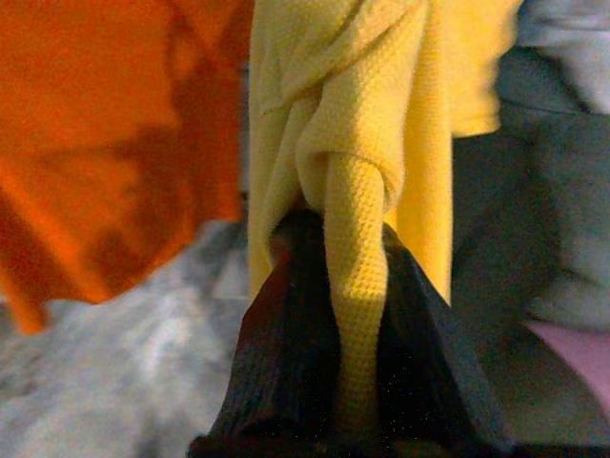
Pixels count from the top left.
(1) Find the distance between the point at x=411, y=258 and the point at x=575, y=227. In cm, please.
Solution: Measured in 3D, the distance from the point at x=411, y=258 to the point at x=575, y=227 is 36.7 centimeters.
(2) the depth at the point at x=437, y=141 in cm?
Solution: From the viewpoint of this photo, the point at x=437, y=141 is 10.3 centimeters away.
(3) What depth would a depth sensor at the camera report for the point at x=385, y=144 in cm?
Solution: From the lens, the point at x=385, y=144 is about 6.4 centimeters away.
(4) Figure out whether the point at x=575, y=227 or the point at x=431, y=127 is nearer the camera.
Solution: Comparing how far the point at x=431, y=127 and the point at x=575, y=227 are from the camera, the nearer is the point at x=431, y=127.
